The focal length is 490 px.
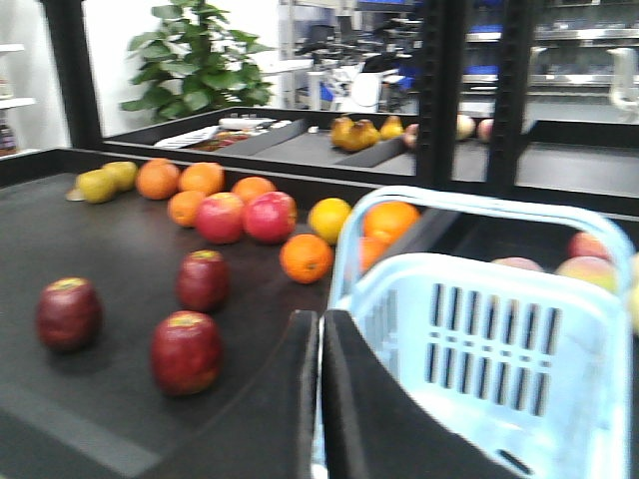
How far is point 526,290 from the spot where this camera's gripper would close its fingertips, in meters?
0.36

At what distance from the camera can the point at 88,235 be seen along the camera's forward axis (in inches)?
37.73

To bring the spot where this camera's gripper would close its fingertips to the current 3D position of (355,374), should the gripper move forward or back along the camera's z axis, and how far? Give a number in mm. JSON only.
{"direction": "back", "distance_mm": 33}

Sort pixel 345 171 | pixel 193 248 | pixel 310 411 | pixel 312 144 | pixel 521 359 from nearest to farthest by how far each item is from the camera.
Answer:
pixel 310 411 → pixel 521 359 → pixel 193 248 → pixel 345 171 → pixel 312 144

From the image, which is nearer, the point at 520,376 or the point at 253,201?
the point at 520,376

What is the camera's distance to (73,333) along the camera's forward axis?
1.875 ft

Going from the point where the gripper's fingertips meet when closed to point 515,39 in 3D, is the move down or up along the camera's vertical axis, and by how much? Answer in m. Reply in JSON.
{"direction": "up", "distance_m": 0.320}

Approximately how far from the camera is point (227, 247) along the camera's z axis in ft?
2.88

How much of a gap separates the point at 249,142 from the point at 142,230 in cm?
64.8

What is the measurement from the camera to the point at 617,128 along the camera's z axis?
141.1 cm

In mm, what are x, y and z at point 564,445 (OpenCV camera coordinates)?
(207, 185, 417)

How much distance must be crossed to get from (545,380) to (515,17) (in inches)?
22.54

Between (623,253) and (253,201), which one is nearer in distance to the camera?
(623,253)

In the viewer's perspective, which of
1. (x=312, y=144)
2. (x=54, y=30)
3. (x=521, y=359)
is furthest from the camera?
(x=312, y=144)

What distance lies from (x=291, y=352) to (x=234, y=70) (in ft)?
9.45

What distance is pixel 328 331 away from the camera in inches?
4.13

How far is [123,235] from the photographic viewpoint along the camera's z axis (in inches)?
37.54

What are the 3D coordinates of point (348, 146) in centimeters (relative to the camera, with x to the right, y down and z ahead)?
(9.6, -23.9, 150.6)

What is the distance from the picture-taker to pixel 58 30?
130.5 cm

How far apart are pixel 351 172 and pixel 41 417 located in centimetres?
76.1

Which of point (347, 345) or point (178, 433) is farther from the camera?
point (178, 433)

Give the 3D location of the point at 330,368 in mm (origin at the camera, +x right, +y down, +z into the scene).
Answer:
(3, 28, 97)

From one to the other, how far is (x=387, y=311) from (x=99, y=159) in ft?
3.70

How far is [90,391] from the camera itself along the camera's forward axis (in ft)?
1.73

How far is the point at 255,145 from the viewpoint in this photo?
1.58 metres

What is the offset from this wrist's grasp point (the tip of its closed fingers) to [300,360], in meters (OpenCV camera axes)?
(-0.003, -0.005, -0.029)

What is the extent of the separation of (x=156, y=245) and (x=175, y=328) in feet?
1.43
